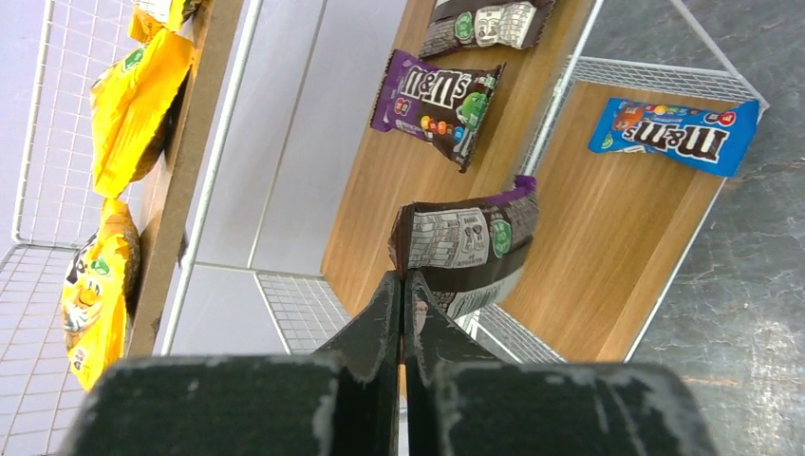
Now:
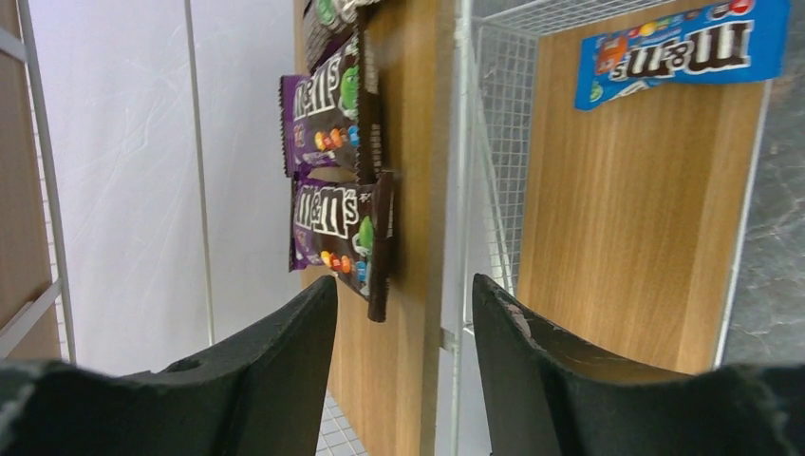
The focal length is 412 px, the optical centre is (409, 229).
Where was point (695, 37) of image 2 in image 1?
[690, 129]
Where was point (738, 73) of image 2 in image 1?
[708, 165]
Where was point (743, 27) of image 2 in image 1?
[723, 135]
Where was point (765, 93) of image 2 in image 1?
[720, 185]
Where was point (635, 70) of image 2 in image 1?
[642, 137]
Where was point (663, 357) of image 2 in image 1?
[588, 351]
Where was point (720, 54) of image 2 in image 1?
[702, 148]
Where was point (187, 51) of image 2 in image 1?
out of view
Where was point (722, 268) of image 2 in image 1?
[651, 297]
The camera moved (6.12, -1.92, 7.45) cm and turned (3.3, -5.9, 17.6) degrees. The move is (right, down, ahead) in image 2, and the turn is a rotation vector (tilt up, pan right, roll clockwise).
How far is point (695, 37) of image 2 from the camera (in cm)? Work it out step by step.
Same point in image 1: (690, 129)
Lens distortion: small
Without the rotation = (690, 129) rotated by (-3.3, 5.9, -17.6) degrees = (706, 56)
Disparity in y = 56 - 37 = 19 px
Pixels from centre = 56 - 229 = -173 px
Depth = (focal length × move down - pixels from centre × move ahead) / disparity = (412 × (-1.92) - (-173) × 7.45) / 19 = (-791.04 - (-1288.85)) / 19 = 497.81 / 19 = 26.2 cm
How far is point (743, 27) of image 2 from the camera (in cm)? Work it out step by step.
Same point in image 1: (723, 135)
Lens distortion: small
Without the rotation = (723, 135) rotated by (-3.3, 5.9, -17.6) degrees = (744, 50)
Disparity in y = 50 - 27 = 23 px
Pixels from centre = 50 - 229 = -179 px
Depth = (focal length × move down - pixels from centre × move ahead) / disparity = (412 × (-1.92) - (-179) × 7.45) / 23 = (-791.04 - (-1333.55)) / 23 = 542.51 / 23 = 23.6 cm
